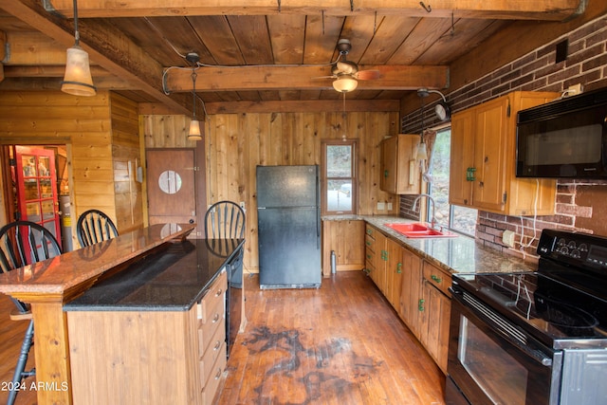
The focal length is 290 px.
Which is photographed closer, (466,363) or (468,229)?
(466,363)

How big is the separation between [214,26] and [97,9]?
745 mm

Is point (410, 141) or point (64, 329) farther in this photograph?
point (410, 141)

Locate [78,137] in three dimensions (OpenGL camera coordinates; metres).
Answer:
(-2.60, 0.76, -3.36)

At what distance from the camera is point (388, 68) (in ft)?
9.40

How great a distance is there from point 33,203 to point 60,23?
3586mm

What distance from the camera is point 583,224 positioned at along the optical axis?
1.57 meters

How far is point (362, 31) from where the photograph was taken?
86.3 inches

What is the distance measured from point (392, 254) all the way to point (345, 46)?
1.95 m

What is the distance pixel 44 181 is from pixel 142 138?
1694mm

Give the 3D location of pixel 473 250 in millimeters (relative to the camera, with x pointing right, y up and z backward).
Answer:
(1269, -361, -2170)

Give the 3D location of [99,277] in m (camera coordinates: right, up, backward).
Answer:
(-1.12, -0.41, -1.60)

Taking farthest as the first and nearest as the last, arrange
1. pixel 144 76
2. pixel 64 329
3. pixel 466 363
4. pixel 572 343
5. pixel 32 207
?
pixel 32 207 > pixel 144 76 > pixel 466 363 > pixel 64 329 > pixel 572 343

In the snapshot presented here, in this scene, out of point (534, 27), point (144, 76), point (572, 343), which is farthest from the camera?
point (144, 76)

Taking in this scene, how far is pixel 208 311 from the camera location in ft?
5.17

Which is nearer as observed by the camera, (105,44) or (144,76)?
(105,44)

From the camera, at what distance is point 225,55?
8.46 ft

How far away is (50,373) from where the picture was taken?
1303mm

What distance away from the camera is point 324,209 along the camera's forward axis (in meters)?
4.35

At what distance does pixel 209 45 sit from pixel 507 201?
245 centimetres

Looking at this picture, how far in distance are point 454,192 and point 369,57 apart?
144 centimetres

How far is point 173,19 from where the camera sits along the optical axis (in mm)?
1967

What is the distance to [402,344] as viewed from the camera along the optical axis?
2479 millimetres
